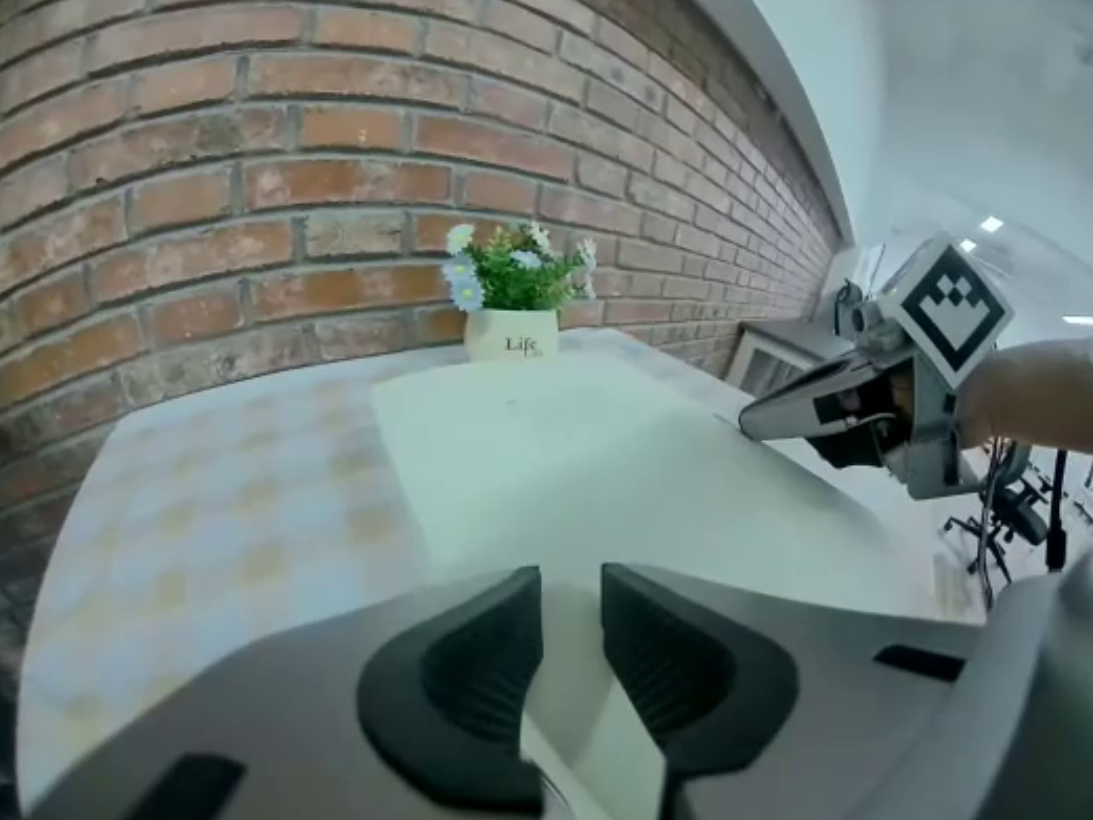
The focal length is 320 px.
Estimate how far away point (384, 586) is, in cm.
14.8
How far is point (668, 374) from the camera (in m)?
0.47
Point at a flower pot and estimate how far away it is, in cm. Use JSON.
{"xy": [498, 336], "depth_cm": 36.3}
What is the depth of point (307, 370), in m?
0.31
